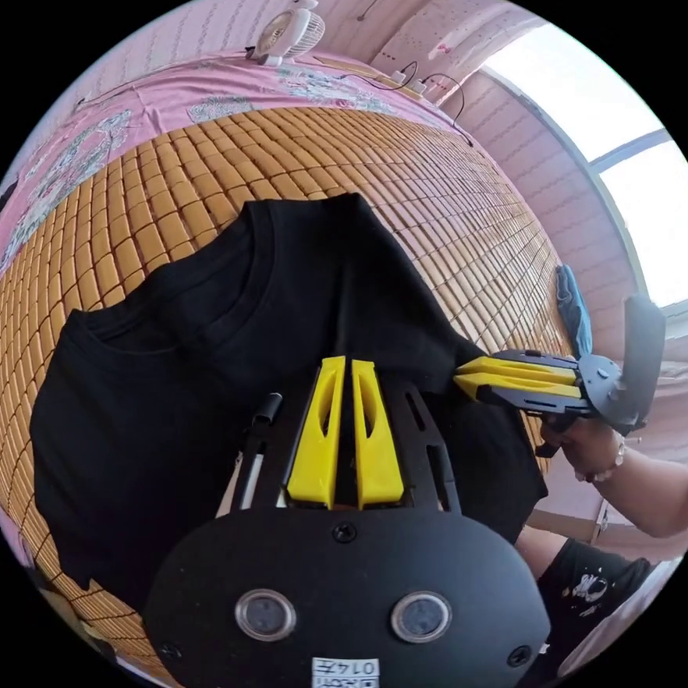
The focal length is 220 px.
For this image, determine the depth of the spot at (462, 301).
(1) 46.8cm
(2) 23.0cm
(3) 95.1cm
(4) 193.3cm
(2) 23.0cm
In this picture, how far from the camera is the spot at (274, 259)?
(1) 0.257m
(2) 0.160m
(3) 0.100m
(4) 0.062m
(2) 0.160m
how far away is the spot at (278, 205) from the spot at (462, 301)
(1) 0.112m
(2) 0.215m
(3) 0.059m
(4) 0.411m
(2) 0.215m
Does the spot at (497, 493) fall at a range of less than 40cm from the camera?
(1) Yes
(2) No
(1) Yes
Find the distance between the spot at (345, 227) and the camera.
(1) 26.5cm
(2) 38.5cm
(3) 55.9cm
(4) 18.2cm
(4) 18.2cm
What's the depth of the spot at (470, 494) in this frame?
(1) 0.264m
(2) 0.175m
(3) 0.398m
(2) 0.175m
